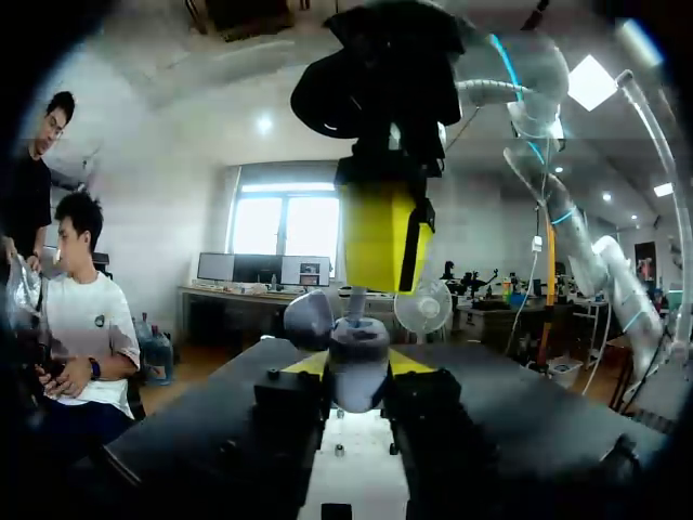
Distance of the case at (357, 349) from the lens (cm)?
I'd estimate 8.5 cm.
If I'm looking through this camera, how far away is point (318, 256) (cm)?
I'd say 250.5 cm.
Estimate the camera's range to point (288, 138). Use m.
Depth: 2.368 m.
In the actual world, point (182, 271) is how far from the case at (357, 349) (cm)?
My estimate is 306.3 cm.
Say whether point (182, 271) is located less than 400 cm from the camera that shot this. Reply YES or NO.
YES
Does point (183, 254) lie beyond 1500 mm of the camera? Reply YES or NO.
YES
